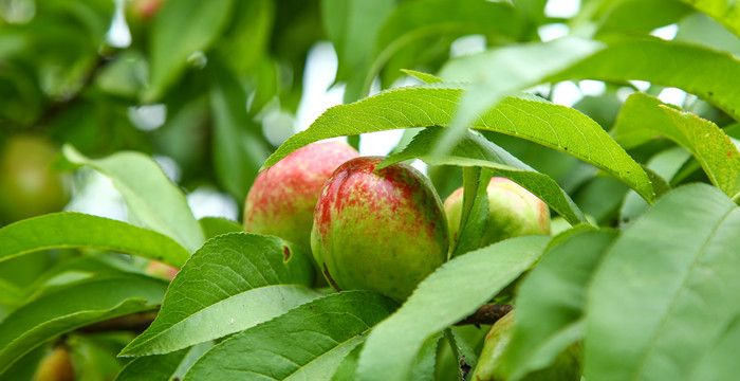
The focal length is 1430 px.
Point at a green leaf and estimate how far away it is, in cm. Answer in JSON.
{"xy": [495, 120], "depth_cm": 51.6}
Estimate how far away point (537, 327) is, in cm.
41.3
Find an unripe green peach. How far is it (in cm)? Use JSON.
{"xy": [378, 229], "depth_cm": 54.5}
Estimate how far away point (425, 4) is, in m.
0.813
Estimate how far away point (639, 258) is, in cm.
43.4
